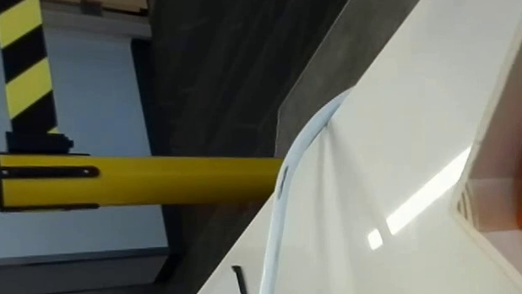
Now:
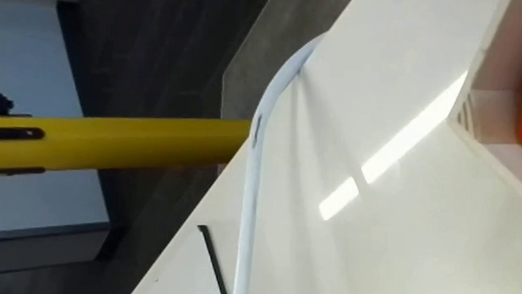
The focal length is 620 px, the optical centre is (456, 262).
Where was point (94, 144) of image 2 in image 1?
[146, 182]
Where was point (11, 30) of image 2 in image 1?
[89, 67]
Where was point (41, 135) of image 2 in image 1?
[97, 173]
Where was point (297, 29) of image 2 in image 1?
[350, 67]
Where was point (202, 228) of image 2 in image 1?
[236, 269]
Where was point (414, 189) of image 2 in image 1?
[428, 247]
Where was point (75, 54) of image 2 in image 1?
[146, 88]
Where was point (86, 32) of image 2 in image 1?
[156, 67]
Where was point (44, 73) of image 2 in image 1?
[116, 105]
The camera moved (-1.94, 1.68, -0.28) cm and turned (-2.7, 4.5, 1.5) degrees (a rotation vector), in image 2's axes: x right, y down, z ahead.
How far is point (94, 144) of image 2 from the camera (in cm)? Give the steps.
Match in image 1: (146, 182)
Lens distortion: small
Without the rotation = (146, 182) rotated by (2.7, -4.5, -1.5) degrees = (77, 157)
Parallax in x = 77 - 94 = -17 px
Pixels from centre = 77 - 456 = -379 px
Depth = (focal length × move right - pixels from centre × move ahead) / parallax = (620 × (-1.94) - (-379) × (-0.28)) / (-17) = (-1202.8 - 106.12) / (-17) = -1308.92 / (-17) = 77.0 cm
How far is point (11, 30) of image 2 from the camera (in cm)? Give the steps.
Match in image 1: (89, 67)
Lens distortion: small
Without the rotation = (89, 67) rotated by (2.7, -4.5, -1.5) degrees = (7, 34)
Parallax in x = 7 - 11 = -4 px, too small to triangulate
Depth ≈ 391.3 cm
